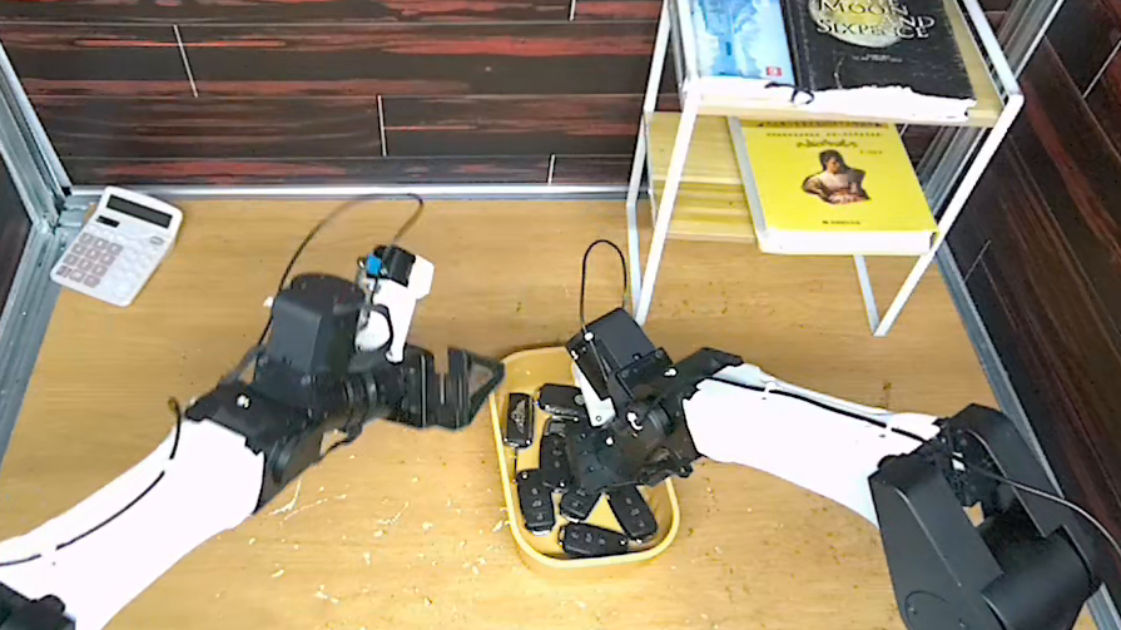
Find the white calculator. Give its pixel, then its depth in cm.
(117, 248), 115.0 cm
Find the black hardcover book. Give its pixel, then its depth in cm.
(848, 24), 89.0 cm
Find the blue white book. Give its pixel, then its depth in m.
(737, 33), 0.891 m
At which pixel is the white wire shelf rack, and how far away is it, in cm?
(839, 114), 83.2 cm
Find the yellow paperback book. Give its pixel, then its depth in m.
(812, 185), 0.971 m
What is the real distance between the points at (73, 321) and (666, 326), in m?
0.717
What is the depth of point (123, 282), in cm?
112.6
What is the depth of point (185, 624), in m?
0.891
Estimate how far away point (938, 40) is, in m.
0.869
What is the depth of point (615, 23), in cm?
103.7
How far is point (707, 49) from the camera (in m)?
0.875
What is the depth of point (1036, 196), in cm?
104.3
